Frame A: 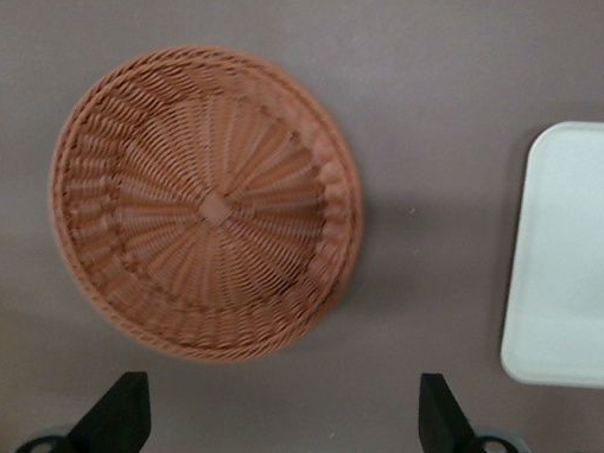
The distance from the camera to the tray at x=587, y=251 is 0.44 meters.
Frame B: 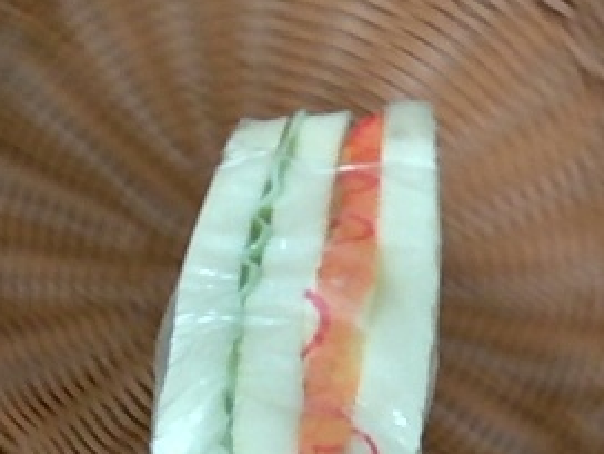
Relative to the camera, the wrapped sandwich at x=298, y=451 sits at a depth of 0.13 meters.
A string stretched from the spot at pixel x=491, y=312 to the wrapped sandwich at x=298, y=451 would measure 0.14 meters.
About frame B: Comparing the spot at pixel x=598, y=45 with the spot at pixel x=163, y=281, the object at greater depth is the spot at pixel x=163, y=281.
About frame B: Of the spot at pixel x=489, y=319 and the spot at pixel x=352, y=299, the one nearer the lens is the spot at pixel x=352, y=299.
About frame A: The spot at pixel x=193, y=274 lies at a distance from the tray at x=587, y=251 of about 0.40 meters.
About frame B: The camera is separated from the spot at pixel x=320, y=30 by 0.25 meters.
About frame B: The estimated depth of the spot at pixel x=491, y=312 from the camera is 0.26 meters.
